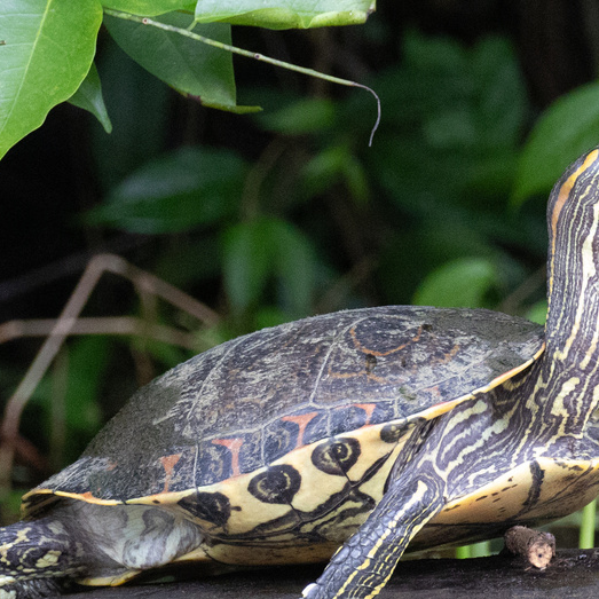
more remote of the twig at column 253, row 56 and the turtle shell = turtle shell
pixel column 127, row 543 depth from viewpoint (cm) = 56.4
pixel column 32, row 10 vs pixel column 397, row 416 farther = pixel column 397, row 416
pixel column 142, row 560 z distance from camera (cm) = 56.2
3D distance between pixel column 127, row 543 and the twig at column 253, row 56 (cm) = 21.9
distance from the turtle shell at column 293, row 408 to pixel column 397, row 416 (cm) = 4.1
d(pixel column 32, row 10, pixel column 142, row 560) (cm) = 23.1
